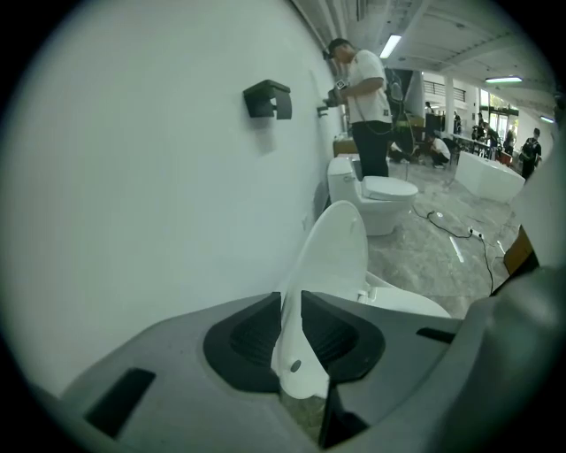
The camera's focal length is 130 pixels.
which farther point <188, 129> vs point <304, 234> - point <304, 234>
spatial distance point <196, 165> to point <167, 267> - 23.1 centimeters
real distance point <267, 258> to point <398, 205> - 98.8 centimeters
